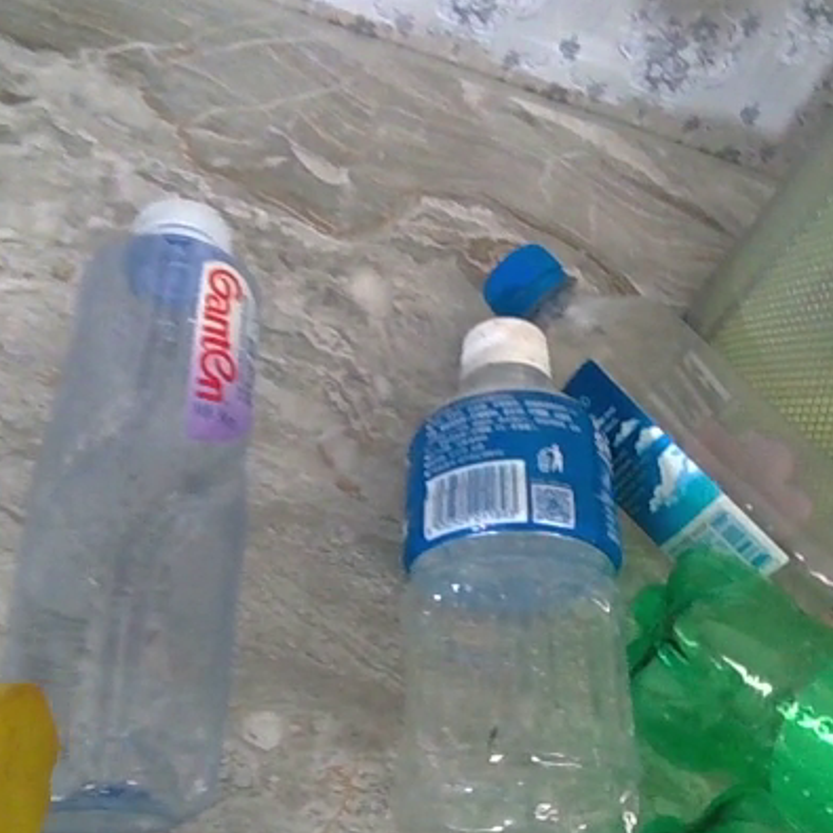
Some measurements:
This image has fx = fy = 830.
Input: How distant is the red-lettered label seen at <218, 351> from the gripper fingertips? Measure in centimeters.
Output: approx 16.0cm
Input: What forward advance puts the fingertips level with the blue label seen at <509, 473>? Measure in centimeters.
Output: 12.8cm forward.
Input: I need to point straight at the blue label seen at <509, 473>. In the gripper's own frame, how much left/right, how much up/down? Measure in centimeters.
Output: The gripper should go 1.3cm to the right and 4.0cm down.
